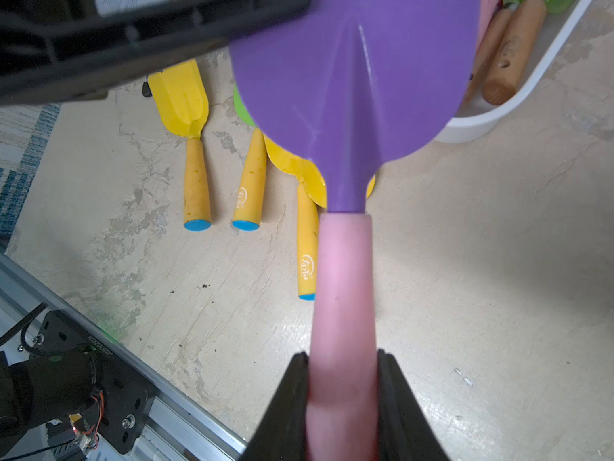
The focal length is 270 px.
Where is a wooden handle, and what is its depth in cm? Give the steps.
Pixel: (507, 69)
Opposite edges: (501, 45), (529, 56)
Size in the image = √((529 − 501)² + (56 − 45)²) = 30 px
True size ≈ 2.0 cm
Depth = focal length × true size ÷ size in the image = 270 × 2.0 ÷ 30 = 18.0 cm
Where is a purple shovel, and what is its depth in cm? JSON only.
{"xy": [351, 83], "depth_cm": 8.3}
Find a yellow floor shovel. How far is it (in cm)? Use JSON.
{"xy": [179, 108], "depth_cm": 32.8}
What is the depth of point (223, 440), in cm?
27.5
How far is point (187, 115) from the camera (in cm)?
32.6
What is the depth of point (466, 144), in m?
0.25
